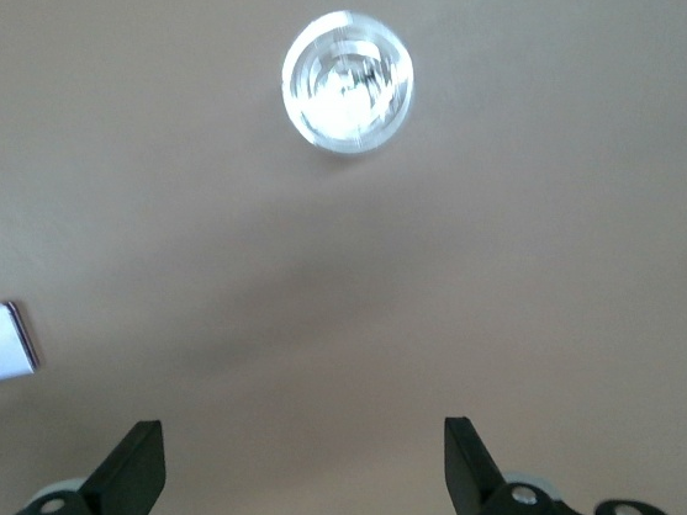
**Question:** Let me know the depth of the point at (572, 234).
(a) 7 cm
(b) 52 cm
(c) 14 cm
(d) 27 cm
**Answer:** b

**Question:** Find the distance between the point at (170, 38) and the camera.
(a) 11 cm
(b) 48 cm
(c) 23 cm
**Answer:** b

**Question:** The point at (433, 91) vs the point at (11, 467): is the first one farther from the camera?
(a) No
(b) Yes
**Answer:** a

**Question:** camera to the point at (56, 298) distance pls
(a) 115 cm
(b) 242 cm
(c) 55 cm
**Answer:** c

**Question:** What's the depth of the point at (580, 297) in this frame?
(a) 108 cm
(b) 214 cm
(c) 54 cm
**Answer:** c

**Question:** Depth of the point at (184, 418) from the viewer?
(a) 58 cm
(b) 28 cm
**Answer:** a

**Question:** what's the real distance the point at (572, 234) to the point at (170, 38)
(a) 26 cm
(b) 47 cm
(c) 86 cm
(d) 14 cm
**Answer:** b

**Question:** What's the 3D distance the point at (11, 467) to the point at (580, 297)?
(a) 18 cm
(b) 37 cm
(c) 9 cm
(d) 73 cm
**Answer:** d

